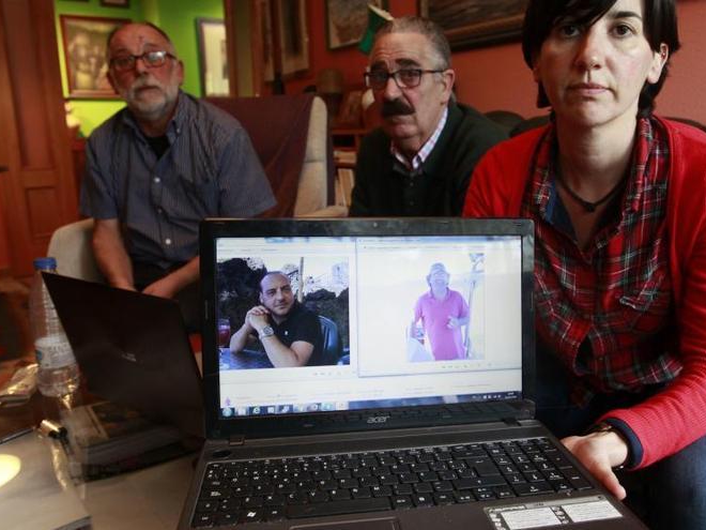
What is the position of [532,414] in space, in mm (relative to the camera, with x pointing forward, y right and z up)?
(698, 219, -183)

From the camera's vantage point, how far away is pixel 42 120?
13.5 feet

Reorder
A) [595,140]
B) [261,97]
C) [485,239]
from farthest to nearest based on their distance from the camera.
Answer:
1. [261,97]
2. [595,140]
3. [485,239]

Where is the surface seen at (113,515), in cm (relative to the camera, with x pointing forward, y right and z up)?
(73, -29, -31)

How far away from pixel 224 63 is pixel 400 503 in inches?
235

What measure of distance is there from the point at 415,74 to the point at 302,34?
7.93ft

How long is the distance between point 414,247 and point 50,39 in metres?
4.21

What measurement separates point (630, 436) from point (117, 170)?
1.56 metres

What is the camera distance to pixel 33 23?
3966 millimetres

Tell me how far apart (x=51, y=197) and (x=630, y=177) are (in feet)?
13.9

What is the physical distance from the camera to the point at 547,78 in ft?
2.88

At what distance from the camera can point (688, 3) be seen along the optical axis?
1616 mm

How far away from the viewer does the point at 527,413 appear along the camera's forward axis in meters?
0.70

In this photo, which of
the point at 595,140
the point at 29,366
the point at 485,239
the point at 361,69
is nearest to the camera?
the point at 485,239

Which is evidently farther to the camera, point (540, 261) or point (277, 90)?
point (277, 90)

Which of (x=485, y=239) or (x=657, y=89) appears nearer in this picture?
(x=485, y=239)

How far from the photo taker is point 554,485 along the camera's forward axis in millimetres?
574

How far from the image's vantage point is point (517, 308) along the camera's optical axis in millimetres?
698

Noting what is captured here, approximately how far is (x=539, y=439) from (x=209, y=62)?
5852 mm

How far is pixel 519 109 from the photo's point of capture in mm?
2139

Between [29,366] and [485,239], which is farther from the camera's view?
[29,366]

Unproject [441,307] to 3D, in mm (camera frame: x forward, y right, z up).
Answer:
(697, 107, -52)

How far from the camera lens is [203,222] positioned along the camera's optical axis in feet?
2.14
